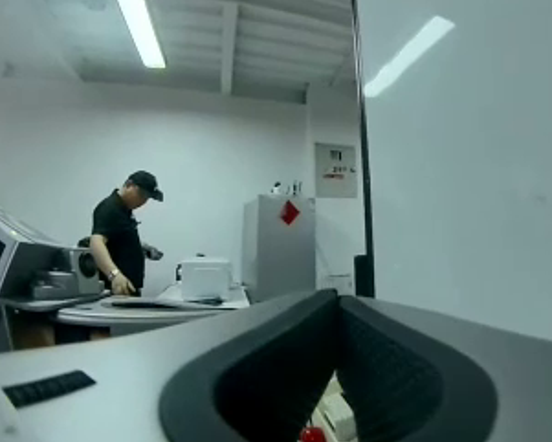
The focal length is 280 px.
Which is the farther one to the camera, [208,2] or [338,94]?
[338,94]

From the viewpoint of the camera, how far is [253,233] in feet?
7.270

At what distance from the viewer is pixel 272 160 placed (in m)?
2.717

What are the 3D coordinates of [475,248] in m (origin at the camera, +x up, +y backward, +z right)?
(-0.031, -0.204, 0.170)

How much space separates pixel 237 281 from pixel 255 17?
224.8 cm

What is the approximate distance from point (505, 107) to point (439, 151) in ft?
0.289

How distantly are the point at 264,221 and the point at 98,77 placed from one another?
7.731 feet

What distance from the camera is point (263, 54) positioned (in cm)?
227.5

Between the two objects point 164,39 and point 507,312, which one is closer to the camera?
point 507,312

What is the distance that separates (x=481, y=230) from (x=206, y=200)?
8.514 feet

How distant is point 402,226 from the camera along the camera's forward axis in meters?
0.317

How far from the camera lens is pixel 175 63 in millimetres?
2465

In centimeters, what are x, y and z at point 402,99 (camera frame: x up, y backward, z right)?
(14.9, -29.6, 15.5)

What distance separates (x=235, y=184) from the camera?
2.678 meters

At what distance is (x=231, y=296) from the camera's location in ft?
6.303

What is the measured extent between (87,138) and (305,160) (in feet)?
7.183

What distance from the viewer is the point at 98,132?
8.323 feet

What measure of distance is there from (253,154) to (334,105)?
3.208 ft

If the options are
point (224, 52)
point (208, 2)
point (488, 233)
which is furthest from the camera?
point (224, 52)

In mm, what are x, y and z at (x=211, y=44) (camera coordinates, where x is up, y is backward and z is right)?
(1508, -2167, -633)

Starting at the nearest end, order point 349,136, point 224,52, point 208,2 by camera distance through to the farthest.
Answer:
point 208,2 < point 224,52 < point 349,136

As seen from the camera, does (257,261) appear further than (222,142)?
No

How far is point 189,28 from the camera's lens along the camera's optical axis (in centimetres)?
196.2
